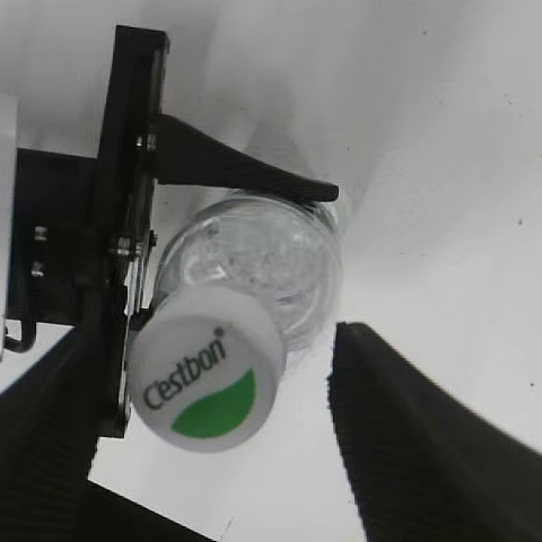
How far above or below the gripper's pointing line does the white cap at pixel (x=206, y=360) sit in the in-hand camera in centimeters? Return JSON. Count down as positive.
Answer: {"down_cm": -0.6}
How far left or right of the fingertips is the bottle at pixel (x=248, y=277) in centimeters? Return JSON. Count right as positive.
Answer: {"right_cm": 1.1}
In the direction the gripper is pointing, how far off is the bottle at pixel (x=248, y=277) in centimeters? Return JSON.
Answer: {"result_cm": 5.1}
